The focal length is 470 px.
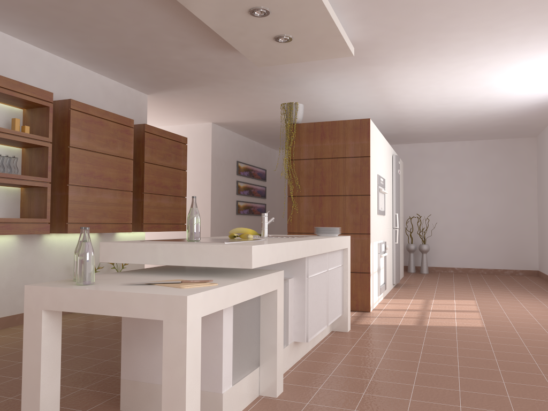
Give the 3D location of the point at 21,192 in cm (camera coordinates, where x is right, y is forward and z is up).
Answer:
(-217, 408, 11)

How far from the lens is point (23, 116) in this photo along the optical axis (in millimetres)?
4106

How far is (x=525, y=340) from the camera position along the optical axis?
146 inches

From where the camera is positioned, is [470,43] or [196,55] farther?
[196,55]

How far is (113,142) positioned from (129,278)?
2.94 m

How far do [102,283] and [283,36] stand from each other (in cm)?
251

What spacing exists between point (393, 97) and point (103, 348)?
4.44 metres

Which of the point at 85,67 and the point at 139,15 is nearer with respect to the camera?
the point at 139,15

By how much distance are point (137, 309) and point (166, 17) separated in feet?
9.01

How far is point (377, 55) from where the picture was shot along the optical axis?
14.7ft

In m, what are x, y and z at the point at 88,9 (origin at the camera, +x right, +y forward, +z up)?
(-1.40, 3.58, 1.47)

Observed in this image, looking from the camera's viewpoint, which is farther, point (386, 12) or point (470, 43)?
point (470, 43)

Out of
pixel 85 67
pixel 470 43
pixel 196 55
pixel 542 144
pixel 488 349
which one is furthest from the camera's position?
pixel 542 144

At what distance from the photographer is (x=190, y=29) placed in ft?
12.9

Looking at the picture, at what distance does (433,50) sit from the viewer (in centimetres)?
436

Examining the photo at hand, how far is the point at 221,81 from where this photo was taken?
5.35 m

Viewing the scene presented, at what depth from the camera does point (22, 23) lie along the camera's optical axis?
12.6 feet

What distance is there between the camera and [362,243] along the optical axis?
4.90 metres

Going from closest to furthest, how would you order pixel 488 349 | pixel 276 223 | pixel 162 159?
1. pixel 488 349
2. pixel 162 159
3. pixel 276 223

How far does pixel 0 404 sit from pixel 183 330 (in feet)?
4.49

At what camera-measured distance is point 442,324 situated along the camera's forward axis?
430cm

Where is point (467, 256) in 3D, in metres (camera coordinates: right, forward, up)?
(3.63, 8.90, -0.96)

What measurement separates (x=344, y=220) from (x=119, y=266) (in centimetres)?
259
